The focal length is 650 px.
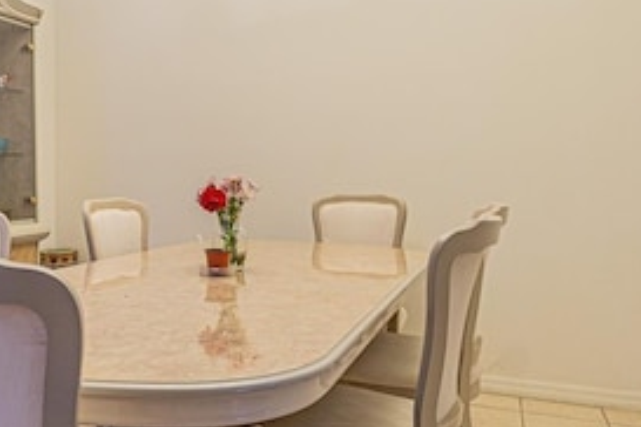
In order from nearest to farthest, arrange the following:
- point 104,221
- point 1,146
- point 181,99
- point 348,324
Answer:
point 348,324, point 104,221, point 1,146, point 181,99

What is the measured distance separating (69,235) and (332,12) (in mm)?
2205

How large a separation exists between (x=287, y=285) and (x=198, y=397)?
937 millimetres

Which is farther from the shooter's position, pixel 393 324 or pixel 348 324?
pixel 393 324

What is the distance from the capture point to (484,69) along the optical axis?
3451mm

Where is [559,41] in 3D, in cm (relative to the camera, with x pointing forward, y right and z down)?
(338, 108, -83)

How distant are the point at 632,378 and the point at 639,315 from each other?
0.29 metres

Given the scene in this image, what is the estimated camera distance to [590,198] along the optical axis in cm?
339

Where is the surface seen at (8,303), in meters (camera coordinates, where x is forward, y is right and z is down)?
(0.72, -0.37, 0.11)

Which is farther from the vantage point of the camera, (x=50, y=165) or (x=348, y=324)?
(x=50, y=165)

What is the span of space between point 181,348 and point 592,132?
273 cm

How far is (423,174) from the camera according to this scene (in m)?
3.53

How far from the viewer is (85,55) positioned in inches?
158

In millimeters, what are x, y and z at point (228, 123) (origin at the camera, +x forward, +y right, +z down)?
(3782, -562, -533)

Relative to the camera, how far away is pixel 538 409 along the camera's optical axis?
3341 millimetres

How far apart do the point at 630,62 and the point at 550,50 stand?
1.08ft

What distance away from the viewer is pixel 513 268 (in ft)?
11.4

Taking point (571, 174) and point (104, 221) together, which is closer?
point (104, 221)

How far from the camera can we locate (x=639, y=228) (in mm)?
3356

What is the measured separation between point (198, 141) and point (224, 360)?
9.46 ft

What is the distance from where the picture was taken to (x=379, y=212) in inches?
122

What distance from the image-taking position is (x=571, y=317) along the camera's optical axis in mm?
3436

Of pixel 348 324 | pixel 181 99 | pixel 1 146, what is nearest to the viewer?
pixel 348 324
